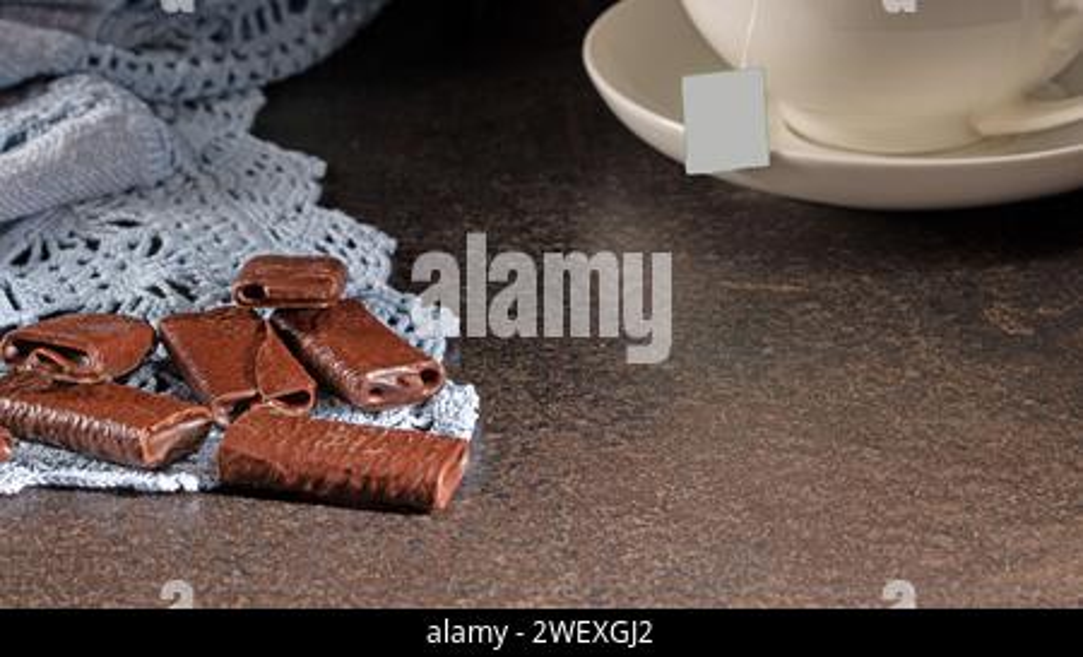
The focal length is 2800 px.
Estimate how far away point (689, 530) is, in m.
0.661
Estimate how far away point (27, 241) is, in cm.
79.0
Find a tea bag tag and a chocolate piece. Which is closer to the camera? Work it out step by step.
Tea bag tag: pixel (725, 121), depth ≈ 76.0 cm
Chocolate piece: pixel (342, 460), depth ≈ 67.0 cm
Depths: 67.0 < 76.0
Closer to the camera: chocolate piece
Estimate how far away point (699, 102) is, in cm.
76.0
